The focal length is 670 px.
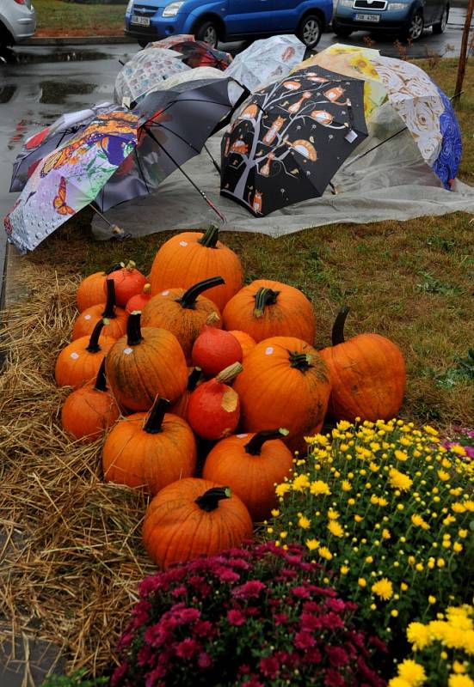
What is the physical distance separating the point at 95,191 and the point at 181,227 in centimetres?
148

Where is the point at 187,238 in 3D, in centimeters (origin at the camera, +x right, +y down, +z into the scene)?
(-30, -64, 408)

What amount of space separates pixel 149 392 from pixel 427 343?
6.57ft

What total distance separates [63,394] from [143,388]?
28.6 inches

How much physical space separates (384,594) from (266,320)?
6.20ft

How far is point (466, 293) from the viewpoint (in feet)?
16.1

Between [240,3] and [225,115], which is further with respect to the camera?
[240,3]

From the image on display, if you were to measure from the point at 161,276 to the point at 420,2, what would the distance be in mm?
15514

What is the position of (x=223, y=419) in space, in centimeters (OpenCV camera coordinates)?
(-6, 34, 302)

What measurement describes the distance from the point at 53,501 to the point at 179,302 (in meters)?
1.16

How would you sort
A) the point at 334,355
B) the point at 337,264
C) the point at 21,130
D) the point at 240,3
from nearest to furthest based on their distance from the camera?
the point at 334,355 < the point at 337,264 < the point at 21,130 < the point at 240,3

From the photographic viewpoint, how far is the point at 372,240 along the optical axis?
19.0ft

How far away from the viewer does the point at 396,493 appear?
2.20 meters

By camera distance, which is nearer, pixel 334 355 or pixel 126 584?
pixel 126 584

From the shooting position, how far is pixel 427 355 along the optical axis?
4.13m

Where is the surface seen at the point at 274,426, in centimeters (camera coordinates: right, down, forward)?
(17, 38, 309)

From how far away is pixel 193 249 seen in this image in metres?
3.96

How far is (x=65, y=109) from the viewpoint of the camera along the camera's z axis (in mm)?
10305

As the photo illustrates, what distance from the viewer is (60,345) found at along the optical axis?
4133mm

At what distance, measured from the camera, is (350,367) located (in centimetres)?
332

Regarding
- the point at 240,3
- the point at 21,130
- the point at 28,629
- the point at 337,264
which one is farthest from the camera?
the point at 240,3

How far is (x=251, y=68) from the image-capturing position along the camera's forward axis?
850 centimetres

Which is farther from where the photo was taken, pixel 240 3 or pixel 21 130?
pixel 240 3
